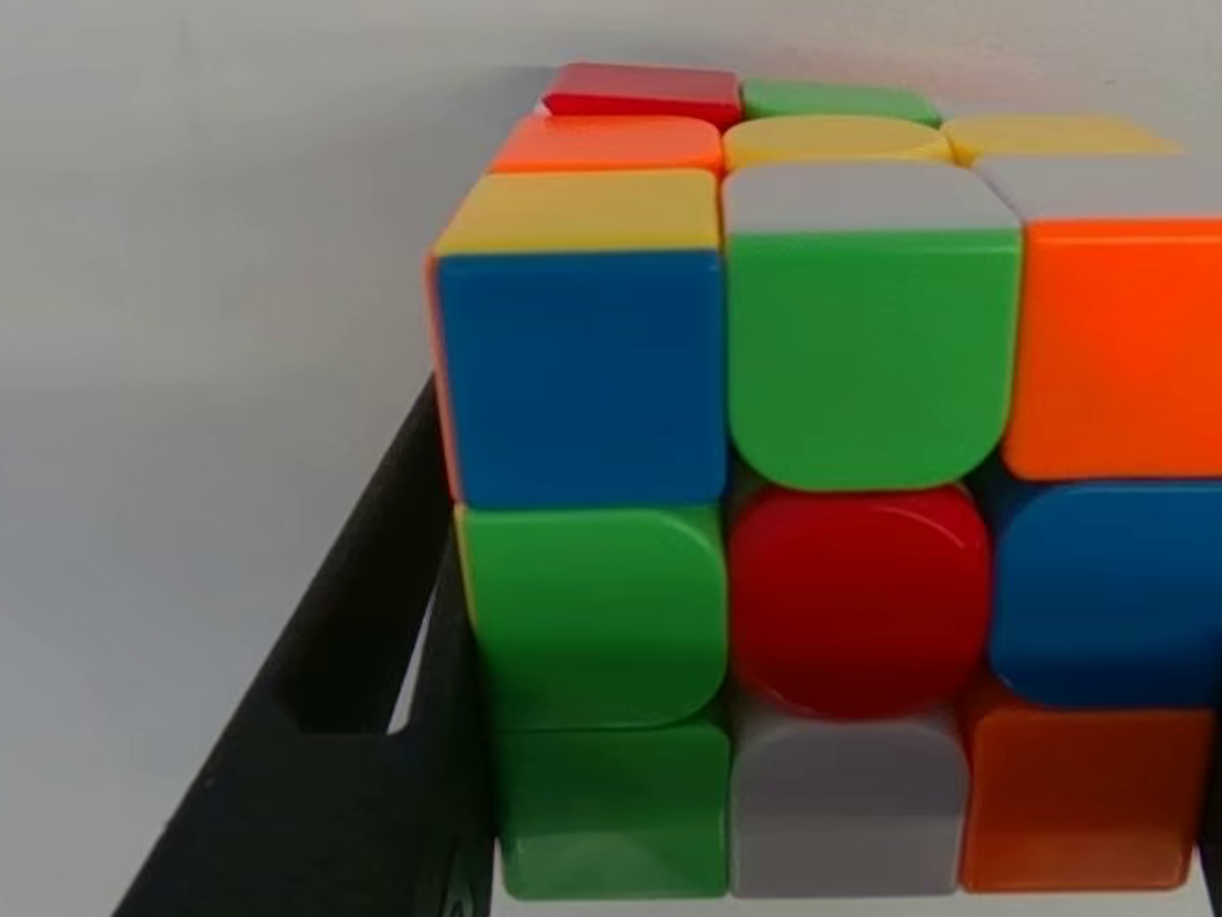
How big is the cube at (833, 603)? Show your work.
True span ≈ 2.0 cm
Edge pixels: (729, 605), (988, 602)
Span in pixels = √((988 - 729)² + (605 - 602)²) = 259 px
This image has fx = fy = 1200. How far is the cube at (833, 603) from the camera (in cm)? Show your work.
Distance from the camera = focal length × true span / span in pixels = 1200 × 2.0 / 259 = 9.3 cm
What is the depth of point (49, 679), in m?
0.160
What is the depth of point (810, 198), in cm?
8.7
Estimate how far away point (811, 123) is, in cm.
11.2
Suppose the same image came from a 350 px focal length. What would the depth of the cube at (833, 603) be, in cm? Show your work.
Distance from the camera = focal length × true span / span in pixels = 350 × 2.0 / 259 = 2.7 cm
